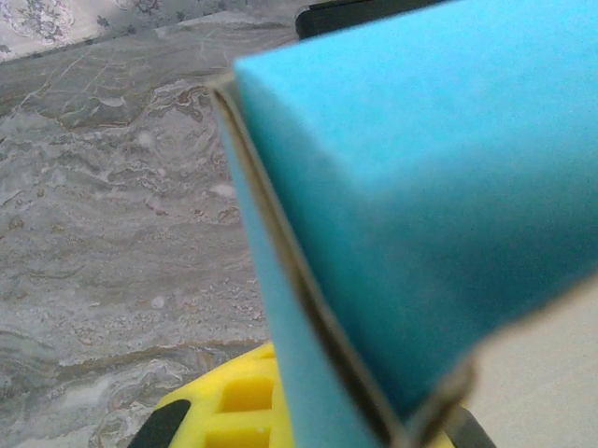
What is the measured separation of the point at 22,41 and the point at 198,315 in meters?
0.398

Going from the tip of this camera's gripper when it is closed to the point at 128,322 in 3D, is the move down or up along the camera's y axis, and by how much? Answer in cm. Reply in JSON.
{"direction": "down", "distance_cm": 4.4}

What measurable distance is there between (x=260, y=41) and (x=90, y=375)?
37.6 centimetres

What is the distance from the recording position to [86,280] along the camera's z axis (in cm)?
31.2

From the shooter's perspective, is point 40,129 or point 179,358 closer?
point 179,358

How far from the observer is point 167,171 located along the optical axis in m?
0.354

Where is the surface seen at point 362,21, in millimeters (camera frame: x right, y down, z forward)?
(53, -184, 330)

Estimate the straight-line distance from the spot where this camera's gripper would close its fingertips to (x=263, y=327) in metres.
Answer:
0.203

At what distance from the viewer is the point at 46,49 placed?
17.23 inches

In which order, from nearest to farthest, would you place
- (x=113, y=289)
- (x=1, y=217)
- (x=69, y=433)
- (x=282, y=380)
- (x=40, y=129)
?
(x=282, y=380) < (x=69, y=433) < (x=113, y=289) < (x=1, y=217) < (x=40, y=129)

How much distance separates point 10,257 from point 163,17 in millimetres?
324

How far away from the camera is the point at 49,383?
279mm

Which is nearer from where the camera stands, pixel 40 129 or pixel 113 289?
pixel 113 289

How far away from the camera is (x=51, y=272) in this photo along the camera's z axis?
0.317 m

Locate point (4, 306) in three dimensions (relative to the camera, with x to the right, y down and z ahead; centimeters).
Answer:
(-25.3, 6.9, 30.6)

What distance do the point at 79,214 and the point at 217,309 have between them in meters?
0.166

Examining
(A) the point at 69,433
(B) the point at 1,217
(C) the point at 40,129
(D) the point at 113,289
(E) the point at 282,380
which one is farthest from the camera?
(C) the point at 40,129

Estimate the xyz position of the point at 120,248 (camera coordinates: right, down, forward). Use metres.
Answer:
(-0.162, 0.021, 0.322)

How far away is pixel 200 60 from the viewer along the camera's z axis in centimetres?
41.5

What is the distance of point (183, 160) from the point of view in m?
0.359

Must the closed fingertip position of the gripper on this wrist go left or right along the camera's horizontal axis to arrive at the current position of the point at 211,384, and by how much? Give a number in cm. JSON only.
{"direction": "left", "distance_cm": 1.9}

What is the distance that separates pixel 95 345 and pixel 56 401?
0.149 feet

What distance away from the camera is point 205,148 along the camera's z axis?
0.363 m

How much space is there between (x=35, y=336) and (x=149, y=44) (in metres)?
0.336

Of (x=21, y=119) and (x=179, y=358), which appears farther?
(x=21, y=119)

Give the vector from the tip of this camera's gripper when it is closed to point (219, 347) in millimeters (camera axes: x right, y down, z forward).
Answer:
(-67, 60, 190)

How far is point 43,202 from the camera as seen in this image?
34.8 centimetres
